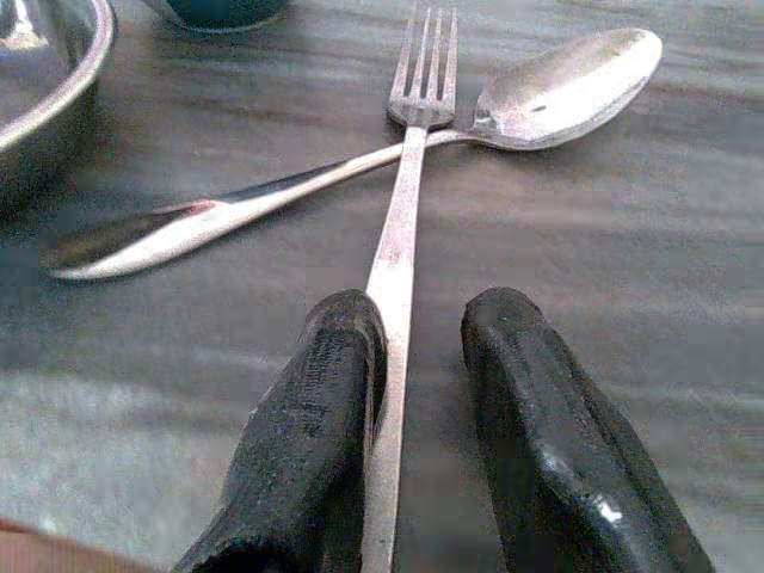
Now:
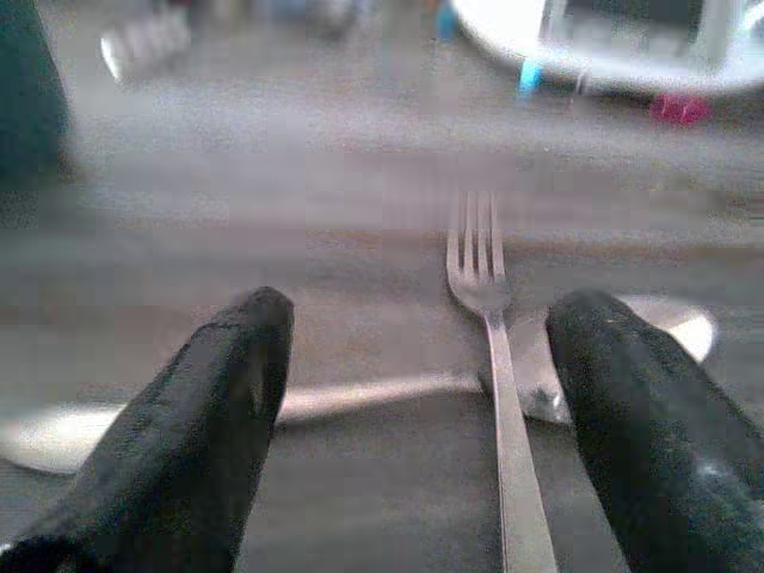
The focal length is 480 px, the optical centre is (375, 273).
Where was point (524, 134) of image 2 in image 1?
out of view
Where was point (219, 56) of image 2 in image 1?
out of view
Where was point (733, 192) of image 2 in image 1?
out of view
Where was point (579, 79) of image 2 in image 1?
out of view
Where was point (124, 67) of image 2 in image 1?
out of view
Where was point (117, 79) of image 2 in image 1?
out of view
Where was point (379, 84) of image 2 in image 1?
out of view
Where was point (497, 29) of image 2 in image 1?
out of view
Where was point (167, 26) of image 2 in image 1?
out of view
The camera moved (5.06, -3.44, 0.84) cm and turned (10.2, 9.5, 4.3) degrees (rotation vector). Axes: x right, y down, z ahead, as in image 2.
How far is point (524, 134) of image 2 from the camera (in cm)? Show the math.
In image 1: out of view, so can't triangulate
Depth by eye ≈ 28.5 cm
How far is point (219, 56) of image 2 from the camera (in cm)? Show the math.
In image 1: out of view, so can't triangulate
Depth by eye ≈ 32.1 cm
